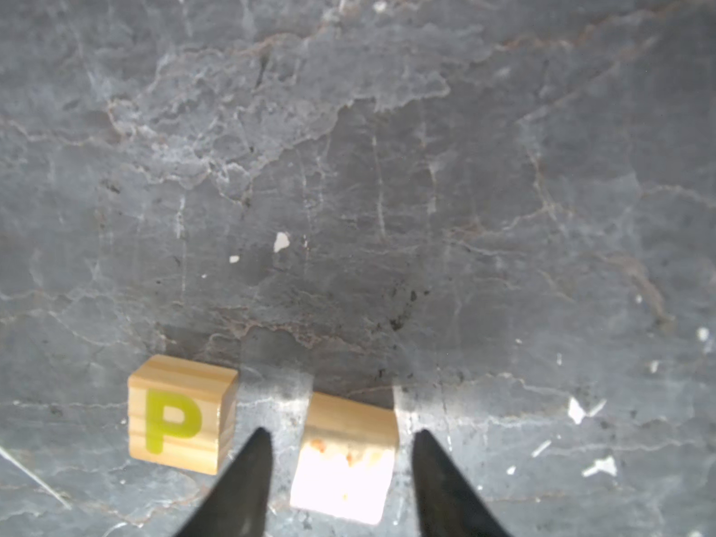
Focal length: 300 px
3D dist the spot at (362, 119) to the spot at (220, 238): 5.4 cm.
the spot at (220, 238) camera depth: 9.4 cm.
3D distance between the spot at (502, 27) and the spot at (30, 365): 18.4 cm.
